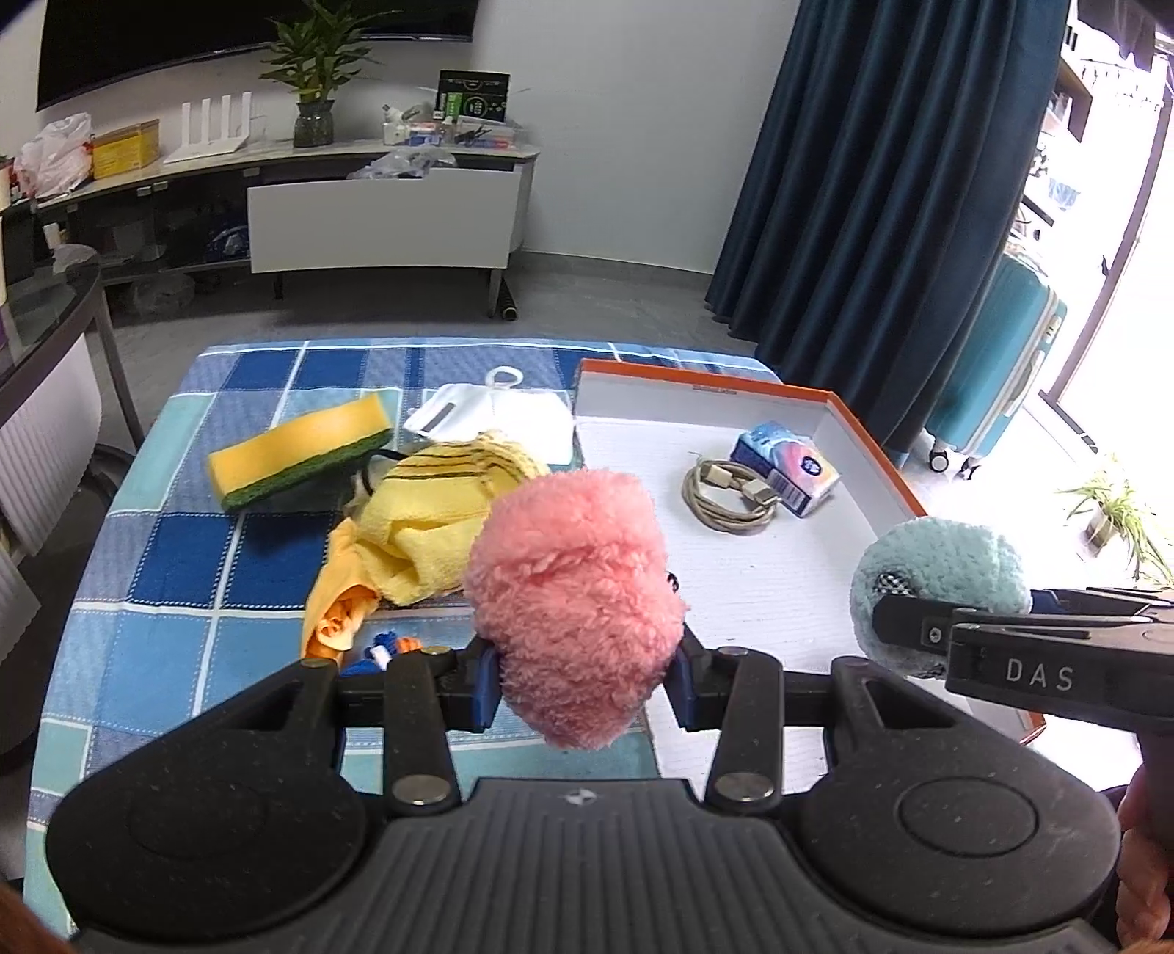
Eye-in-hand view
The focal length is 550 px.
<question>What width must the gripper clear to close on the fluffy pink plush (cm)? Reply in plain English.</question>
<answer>4.0cm</answer>
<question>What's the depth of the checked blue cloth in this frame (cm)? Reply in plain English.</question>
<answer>Somewhere near 24.6cm.</answer>
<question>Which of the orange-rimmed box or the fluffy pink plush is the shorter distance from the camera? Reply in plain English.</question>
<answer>That's the fluffy pink plush.</answer>
